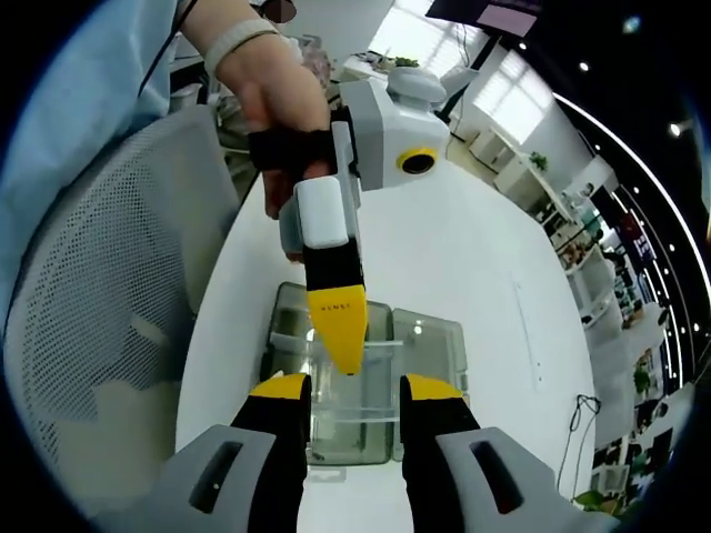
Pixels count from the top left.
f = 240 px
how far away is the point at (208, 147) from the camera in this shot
Its depth is about 7.9 in.
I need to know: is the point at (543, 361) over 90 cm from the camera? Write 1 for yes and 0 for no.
0
